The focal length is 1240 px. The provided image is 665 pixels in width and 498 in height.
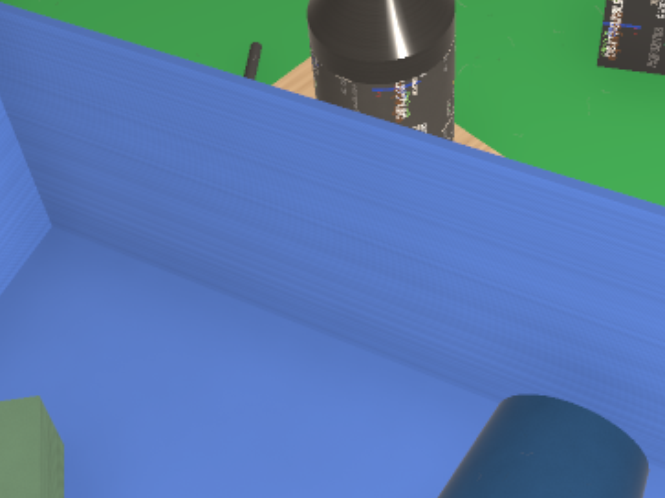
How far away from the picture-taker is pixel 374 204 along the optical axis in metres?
0.501

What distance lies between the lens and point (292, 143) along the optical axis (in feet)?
1.620

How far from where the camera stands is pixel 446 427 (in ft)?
1.885

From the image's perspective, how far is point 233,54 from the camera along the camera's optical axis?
2.390 ft

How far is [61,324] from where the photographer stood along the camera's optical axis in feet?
2.030

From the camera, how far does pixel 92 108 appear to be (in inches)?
21.37

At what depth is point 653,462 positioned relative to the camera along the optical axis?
55.8cm

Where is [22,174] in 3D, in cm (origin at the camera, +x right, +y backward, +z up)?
(-15.6, -61.4, 3.7)

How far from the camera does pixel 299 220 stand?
536 mm

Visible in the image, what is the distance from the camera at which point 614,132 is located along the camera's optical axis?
674mm
